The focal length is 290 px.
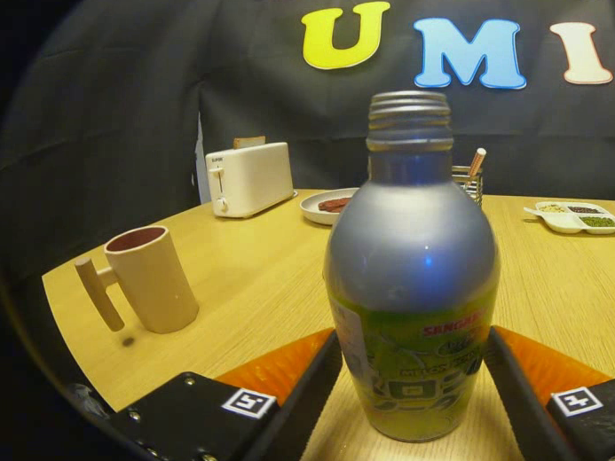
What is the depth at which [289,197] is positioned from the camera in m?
0.782

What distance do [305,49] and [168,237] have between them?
92.2cm

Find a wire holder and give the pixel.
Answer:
(470, 181)

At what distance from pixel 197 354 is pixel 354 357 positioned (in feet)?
0.629

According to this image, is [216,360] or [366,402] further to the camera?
[216,360]

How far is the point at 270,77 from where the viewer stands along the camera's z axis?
945 mm

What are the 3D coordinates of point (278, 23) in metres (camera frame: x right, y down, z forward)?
(-0.219, -0.893, 0.864)

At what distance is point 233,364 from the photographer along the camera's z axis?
0.702 ft

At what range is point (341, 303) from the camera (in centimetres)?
9.7

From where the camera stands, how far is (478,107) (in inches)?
24.52

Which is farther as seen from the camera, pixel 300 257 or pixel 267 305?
pixel 300 257

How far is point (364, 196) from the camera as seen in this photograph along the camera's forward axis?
0.318 feet

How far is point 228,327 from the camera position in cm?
26.7

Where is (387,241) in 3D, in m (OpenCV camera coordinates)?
(0.023, 0.004, 0.083)

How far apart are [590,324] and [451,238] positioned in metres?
0.211

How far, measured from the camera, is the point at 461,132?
673mm

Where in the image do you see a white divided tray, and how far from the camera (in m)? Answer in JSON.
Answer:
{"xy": [574, 217], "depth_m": 0.330}

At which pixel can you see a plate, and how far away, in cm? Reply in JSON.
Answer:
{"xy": [312, 214], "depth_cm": 52.2}

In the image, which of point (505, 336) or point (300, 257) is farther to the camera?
point (300, 257)

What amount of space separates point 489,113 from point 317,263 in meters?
0.664
